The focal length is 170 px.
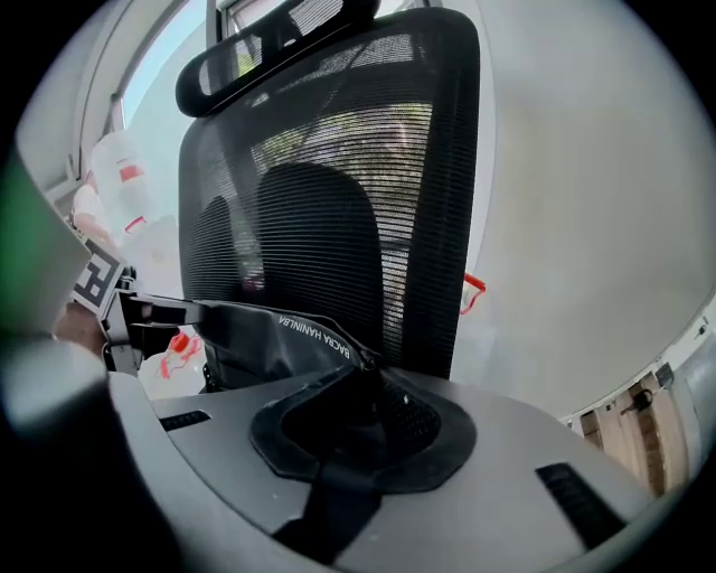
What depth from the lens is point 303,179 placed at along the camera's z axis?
5.32 inches

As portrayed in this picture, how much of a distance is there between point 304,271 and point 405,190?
0.10 meters

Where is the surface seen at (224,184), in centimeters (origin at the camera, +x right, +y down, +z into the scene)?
(-16.4, -12.0, 14.7)

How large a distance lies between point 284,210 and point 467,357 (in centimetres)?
45.5

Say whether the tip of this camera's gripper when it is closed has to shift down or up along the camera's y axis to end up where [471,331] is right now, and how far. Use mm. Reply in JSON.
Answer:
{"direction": "down", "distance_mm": 62}

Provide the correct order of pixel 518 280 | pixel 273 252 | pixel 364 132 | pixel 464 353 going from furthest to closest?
pixel 464 353, pixel 518 280, pixel 273 252, pixel 364 132

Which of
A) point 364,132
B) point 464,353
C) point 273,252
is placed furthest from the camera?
point 464,353

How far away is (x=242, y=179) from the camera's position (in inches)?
5.61

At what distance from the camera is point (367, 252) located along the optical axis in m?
0.12

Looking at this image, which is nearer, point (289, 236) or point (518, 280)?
point (289, 236)

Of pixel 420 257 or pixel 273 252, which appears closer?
pixel 420 257

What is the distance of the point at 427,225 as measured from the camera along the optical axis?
0.363ft

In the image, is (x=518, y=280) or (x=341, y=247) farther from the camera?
(x=518, y=280)

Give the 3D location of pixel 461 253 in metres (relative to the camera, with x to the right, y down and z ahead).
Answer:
(0.069, -0.023, 0.108)

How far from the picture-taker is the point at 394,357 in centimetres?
12.7

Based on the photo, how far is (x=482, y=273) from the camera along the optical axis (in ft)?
1.29

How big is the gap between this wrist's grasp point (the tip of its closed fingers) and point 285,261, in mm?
104

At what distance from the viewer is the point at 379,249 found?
4.82 inches

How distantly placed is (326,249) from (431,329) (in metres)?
0.10

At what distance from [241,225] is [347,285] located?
0.440 feet

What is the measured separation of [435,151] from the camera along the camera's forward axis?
0.333ft

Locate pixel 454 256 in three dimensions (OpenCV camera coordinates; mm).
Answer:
(64, -20, 109)

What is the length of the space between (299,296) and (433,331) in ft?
0.38

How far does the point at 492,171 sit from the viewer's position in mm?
279

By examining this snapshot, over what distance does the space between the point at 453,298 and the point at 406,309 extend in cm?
3.5

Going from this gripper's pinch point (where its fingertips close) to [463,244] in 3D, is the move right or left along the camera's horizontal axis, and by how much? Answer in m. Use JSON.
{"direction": "right", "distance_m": 0.077}

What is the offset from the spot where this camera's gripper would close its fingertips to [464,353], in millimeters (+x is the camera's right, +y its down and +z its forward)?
(250, 109, 250)
